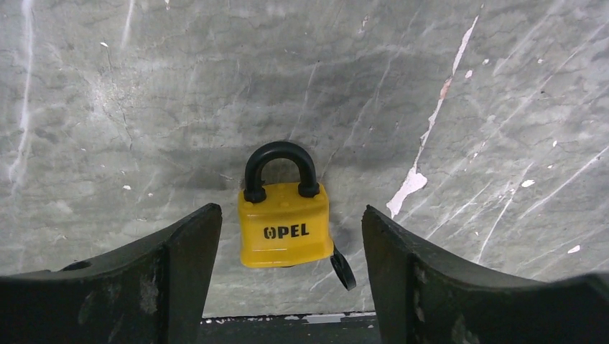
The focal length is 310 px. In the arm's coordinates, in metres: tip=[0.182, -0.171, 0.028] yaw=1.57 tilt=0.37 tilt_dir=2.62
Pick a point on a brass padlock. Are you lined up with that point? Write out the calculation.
Brass padlock: at (284, 209)
Where the gripper would land: (291, 210)
Offset right in the image ≈ -0.004 m
Offset up in the image ≈ 0.002 m
Image right, in the arm's axes = (cos(yaw), sin(yaw)) = (cos(1.57), sin(1.57)) = (0.001, 1.000)
Image up, in the arm's axes = (-sin(yaw), cos(yaw)) = (-1.000, 0.001)
Move = offset right · image right + offset up · image up = -0.004 · (0.001, 1.000) + 0.002 · (-1.000, 0.001) = (-0.002, -0.004) m
Goal = tip + move = (0.182, -0.171) + (-0.002, -0.004) = (0.180, -0.175) m
Distance to move = √((-0.002)² + (-0.004)²) = 0.004 m
Lined up (within 0.02 m)? 0.004 < 0.02, so yes
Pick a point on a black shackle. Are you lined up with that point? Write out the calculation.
Black shackle: at (280, 150)
Where the gripper would land: (291, 210)
Offset right in the image ≈ -0.004 m
Offset up in the image ≈ 0.029 m
Image right, in the arm's axes = (cos(yaw), sin(yaw)) = (cos(1.57), sin(1.57)) = (0.001, 1.000)
Image up, in the arm's axes = (-sin(yaw), cos(yaw)) = (-1.000, 0.001)
Move = offset right · image right + offset up · image up = -0.004 · (0.001, 1.000) + 0.029 · (-1.000, 0.001) = (-0.029, -0.004) m
Goal = tip + move = (0.182, -0.171) + (-0.029, -0.004) = (0.153, -0.175) m
Distance to move = √((-0.029)² + (-0.004)²) = 0.029 m
Lined up (within 0.02 m)? 0.029 ≥ 0.02, so no
